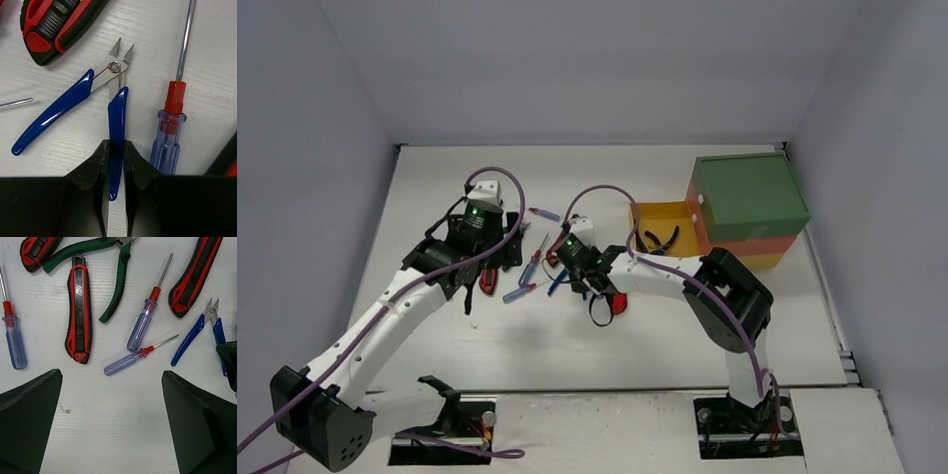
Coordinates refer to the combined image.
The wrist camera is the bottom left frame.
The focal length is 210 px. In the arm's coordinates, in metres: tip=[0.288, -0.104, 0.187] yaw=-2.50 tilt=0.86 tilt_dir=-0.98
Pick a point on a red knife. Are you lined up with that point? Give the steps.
Red knife: pixel (79, 314)
Spot straight below the gripper: (109, 359)
Offset right in the picture: about -0.045 m
Offset up in the picture: about 0.067 m
Picture right, in the arm's axes = (cos(yaw), sin(yaw)) = (cos(-2.50), sin(-2.50)) = (-0.801, -0.598)
Picture up, in the arm's axes = (-sin(yaw), cos(yaw)) = (0.598, -0.801)
Move = offset right * picture right + offset up * picture up = -0.045 * (-0.801, -0.598) + 0.067 * (0.598, -0.801) = (0.076, -0.027) m
Goal = tip + move = (0.288, -0.104) + (0.076, -0.027) = (0.364, -0.131) m
Length of the move = sqrt(0.076^2 + (-0.027)^2) = 0.081 m
Lined up (within 0.02 m)? 0.081 >= 0.02, so no
